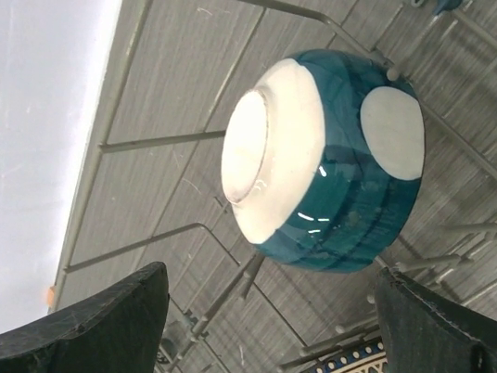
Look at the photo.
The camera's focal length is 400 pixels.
To line up with the blue-and-white bowl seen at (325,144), the gripper must shift right.
Looking down the gripper's axis, the fingertips are behind the blue-and-white bowl by 47 millimetres.
